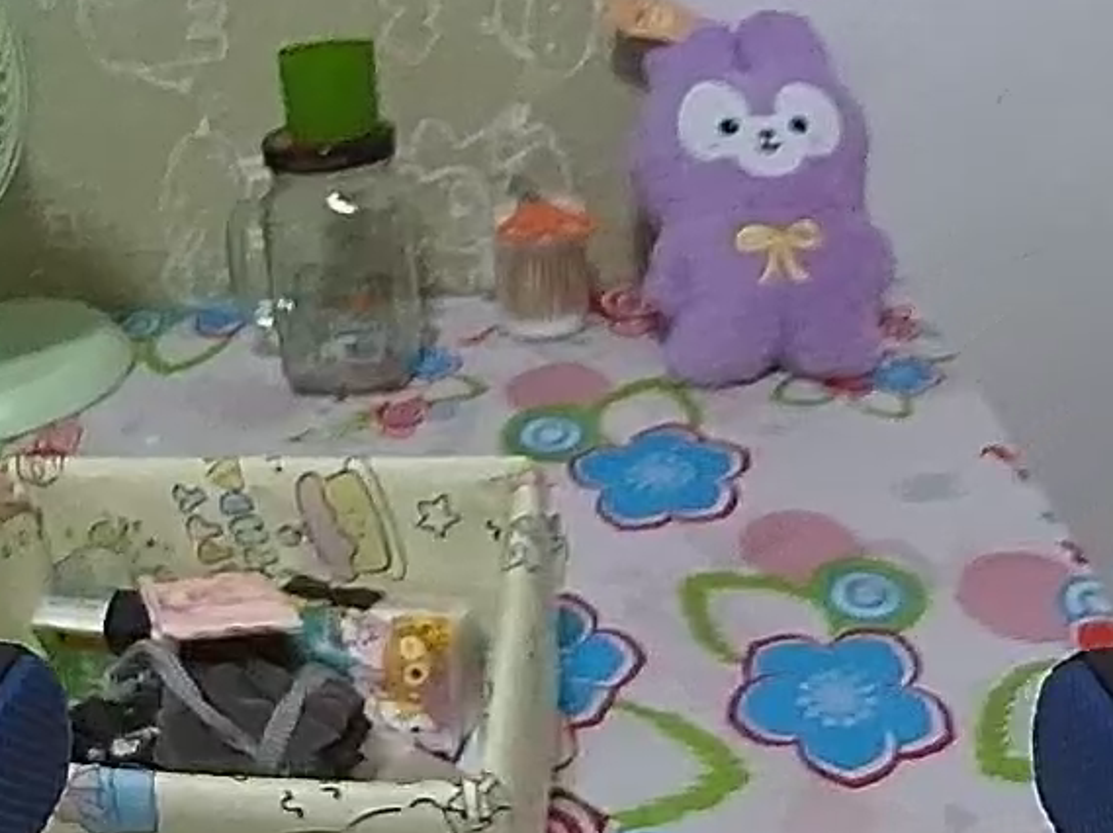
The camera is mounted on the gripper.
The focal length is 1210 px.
the purple plush rabbit span across = 124 millimeters.
the purple plush rabbit range from camera = 627 millimeters.
